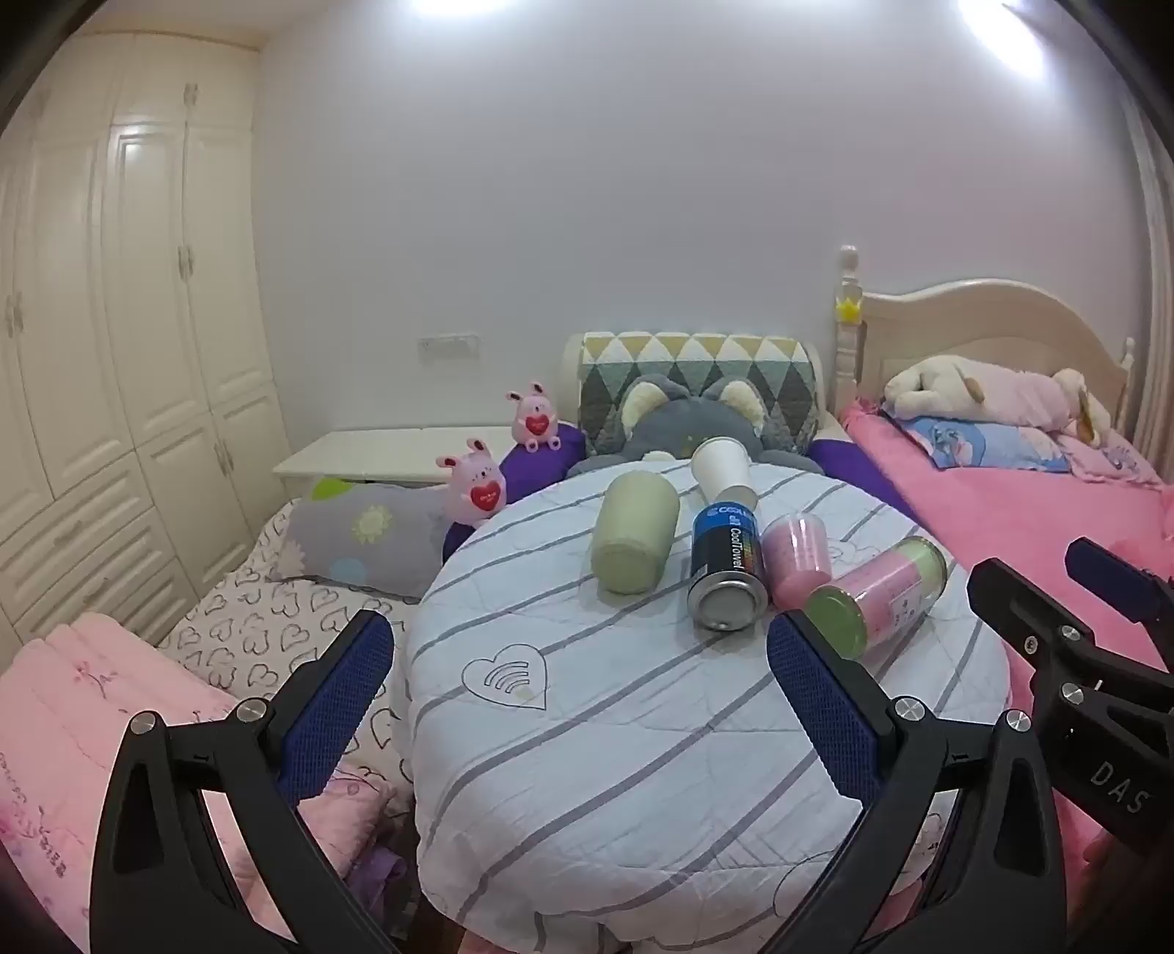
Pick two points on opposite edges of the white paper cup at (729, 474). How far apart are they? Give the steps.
Real size ≈ 6.0 cm
Edge pixels: (698, 481), (749, 470)
Size in the image = √((749 − 698)² + (481 − 470)²) = 52 px
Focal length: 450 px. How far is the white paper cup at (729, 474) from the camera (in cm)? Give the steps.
Depth = focal length × real size ÷ size in the image = 450 × 6.0 ÷ 52 = 51.9 cm
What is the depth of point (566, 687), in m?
0.300
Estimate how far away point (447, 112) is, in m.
1.065
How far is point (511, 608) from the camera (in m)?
0.379
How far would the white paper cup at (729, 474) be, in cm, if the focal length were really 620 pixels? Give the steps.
Depth = focal length × real size ÷ size in the image = 620 × 6.0 ÷ 52 = 71.5 cm
